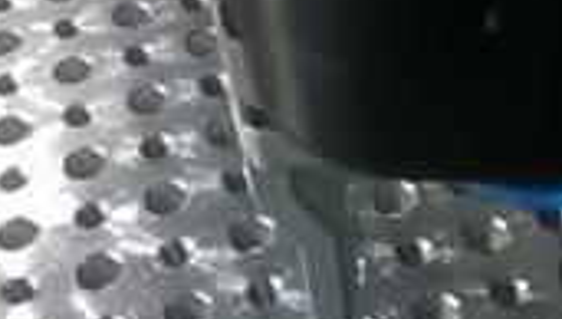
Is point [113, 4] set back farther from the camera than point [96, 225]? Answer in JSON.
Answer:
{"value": true}
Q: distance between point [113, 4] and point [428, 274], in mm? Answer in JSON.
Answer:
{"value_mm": 107}
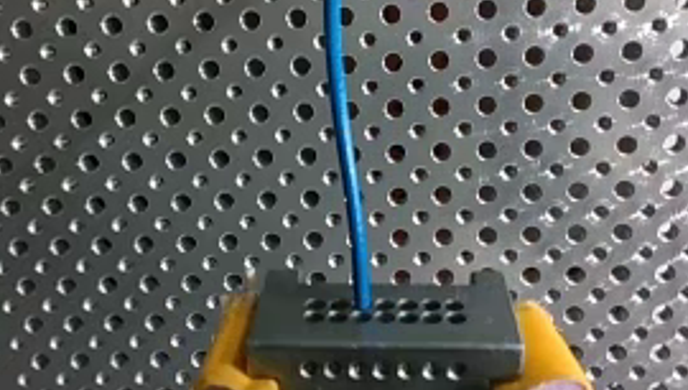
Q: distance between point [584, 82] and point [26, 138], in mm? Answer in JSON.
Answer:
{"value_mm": 249}
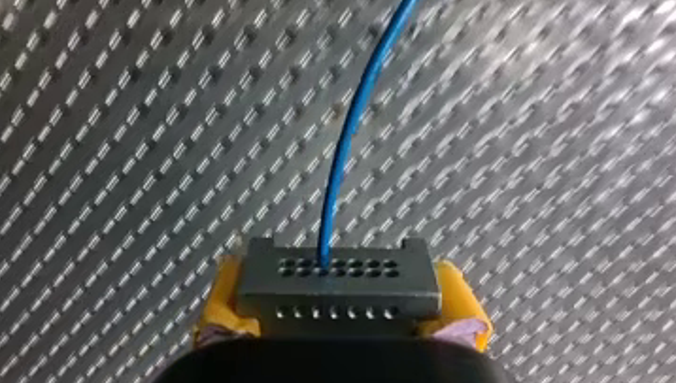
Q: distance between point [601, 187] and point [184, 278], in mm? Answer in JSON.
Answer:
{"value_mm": 247}
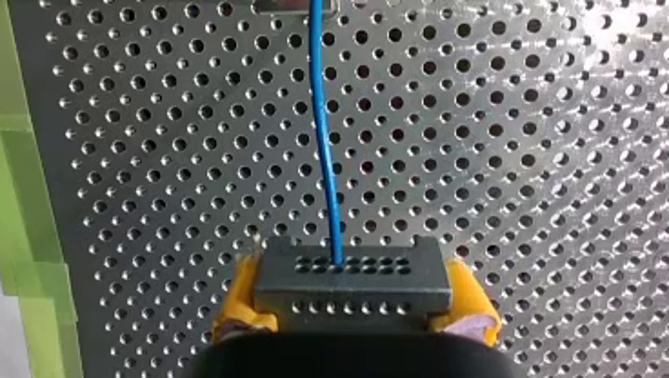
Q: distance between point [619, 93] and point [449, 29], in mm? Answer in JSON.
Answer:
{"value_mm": 108}
